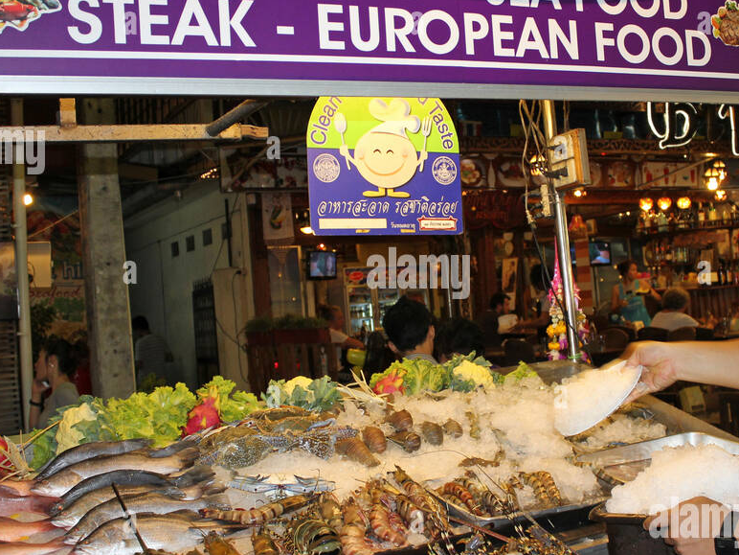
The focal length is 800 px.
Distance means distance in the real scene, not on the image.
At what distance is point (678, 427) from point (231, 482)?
2425mm

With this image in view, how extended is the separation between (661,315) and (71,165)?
1001 centimetres

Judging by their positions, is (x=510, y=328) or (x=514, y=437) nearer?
(x=514, y=437)

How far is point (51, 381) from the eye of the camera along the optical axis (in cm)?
693

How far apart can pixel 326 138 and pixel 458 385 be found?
1655 millimetres

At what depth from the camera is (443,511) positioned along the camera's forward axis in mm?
3151

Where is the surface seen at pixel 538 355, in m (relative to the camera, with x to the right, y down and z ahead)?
(2.47, 1.13, 11.57)

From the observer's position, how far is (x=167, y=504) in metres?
3.19

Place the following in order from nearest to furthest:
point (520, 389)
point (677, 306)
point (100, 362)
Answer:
point (520, 389), point (100, 362), point (677, 306)

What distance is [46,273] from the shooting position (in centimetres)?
1360

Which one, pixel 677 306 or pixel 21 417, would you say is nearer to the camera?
pixel 21 417

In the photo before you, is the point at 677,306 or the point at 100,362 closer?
the point at 100,362

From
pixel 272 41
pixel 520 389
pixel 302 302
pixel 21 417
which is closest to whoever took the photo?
pixel 272 41

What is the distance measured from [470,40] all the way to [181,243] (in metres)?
15.9

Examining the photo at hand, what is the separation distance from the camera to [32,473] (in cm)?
363

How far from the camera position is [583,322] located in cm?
536

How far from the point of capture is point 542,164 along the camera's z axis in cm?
480

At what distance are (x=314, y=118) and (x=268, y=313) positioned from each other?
9.21 meters

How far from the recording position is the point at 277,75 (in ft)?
7.96

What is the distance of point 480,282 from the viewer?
1469cm

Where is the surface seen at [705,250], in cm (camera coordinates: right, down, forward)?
(722, -58, 1689)

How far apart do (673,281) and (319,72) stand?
16329 millimetres

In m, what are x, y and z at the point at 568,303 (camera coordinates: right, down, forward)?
(1.17, 0.15, 4.65)
